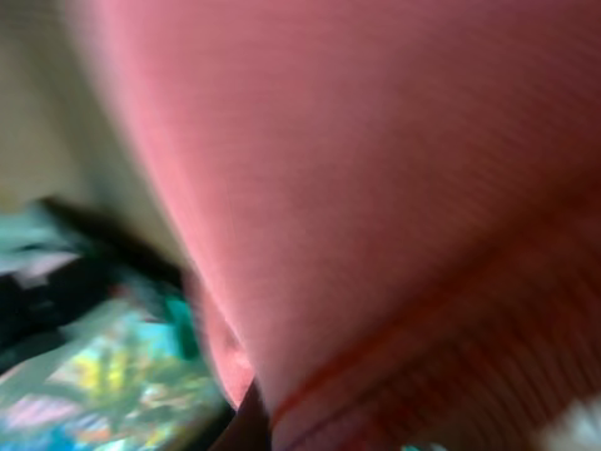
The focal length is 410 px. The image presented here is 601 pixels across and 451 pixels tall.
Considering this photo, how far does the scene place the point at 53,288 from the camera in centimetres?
41.4

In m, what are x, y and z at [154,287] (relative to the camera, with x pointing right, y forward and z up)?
(-0.143, 0.398, -0.061)

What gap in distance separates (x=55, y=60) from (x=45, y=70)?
0.026 m

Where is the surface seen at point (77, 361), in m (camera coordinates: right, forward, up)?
(-0.234, 0.424, -0.142)

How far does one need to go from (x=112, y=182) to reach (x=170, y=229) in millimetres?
76

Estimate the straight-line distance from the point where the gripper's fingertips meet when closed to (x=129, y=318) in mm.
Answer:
374

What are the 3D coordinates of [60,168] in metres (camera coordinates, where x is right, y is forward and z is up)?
(-0.245, 0.413, 0.058)

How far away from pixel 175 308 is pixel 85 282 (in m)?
0.115

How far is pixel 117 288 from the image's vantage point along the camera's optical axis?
1.368 feet

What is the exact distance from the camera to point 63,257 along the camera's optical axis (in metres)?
0.447

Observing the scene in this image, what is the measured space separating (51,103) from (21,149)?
6.04 inches

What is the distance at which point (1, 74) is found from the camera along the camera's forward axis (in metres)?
0.379

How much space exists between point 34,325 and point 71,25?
279mm

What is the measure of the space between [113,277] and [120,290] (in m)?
0.016

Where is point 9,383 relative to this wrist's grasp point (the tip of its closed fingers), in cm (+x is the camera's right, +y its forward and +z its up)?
(-27.2, 28.2, -11.4)

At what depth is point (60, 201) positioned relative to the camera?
46.6 centimetres

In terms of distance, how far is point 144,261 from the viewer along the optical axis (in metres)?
0.403

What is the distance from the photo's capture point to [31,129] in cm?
40.5

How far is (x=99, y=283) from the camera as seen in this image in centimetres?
41.8

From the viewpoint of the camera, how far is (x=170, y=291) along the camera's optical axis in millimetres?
384
